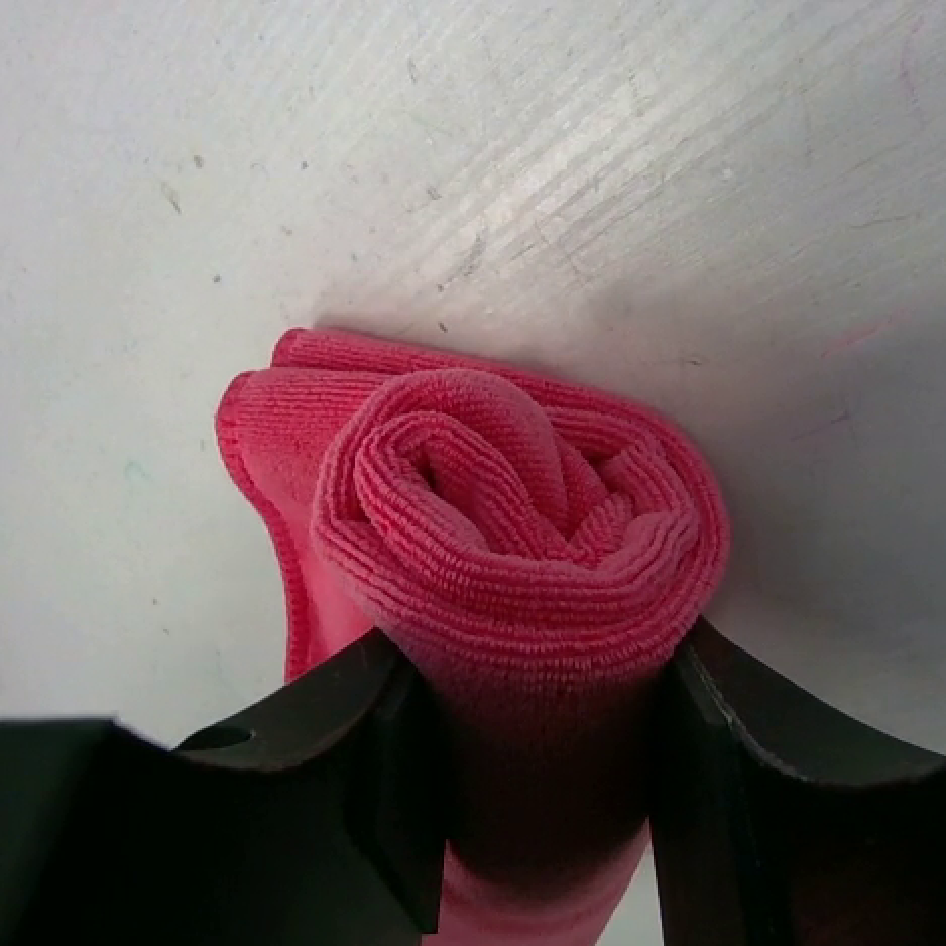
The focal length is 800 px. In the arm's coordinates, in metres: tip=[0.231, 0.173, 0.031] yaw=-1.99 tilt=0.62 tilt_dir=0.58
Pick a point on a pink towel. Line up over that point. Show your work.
Pink towel: pixel (525, 525)
Where the gripper would land: (608, 531)
Error right in the image ≈ 0.007 m (measured in the arm's xy plane; from this camera angle, the point appears left of the landing spot)
Error up in the image ≈ 0.027 m
Image right, in the arm's axes = (cos(yaw), sin(yaw)) = (cos(-1.99), sin(-1.99)) = (-0.407, -0.913)
Image up, in the arm's axes = (-sin(yaw), cos(yaw)) = (0.913, -0.407)
Move = error right × image right + error up × image up = 0.007 × (-0.407, -0.913) + 0.027 × (0.913, -0.407) = (0.022, -0.017) m
New position = tip + move = (0.231, 0.173) + (0.022, -0.017) = (0.253, 0.156) m
Length of the move = √(0.022² + (-0.017)²) = 0.028 m
Lined up before moving (within 0.02 m)? 0.028 ≥ 0.02, so no
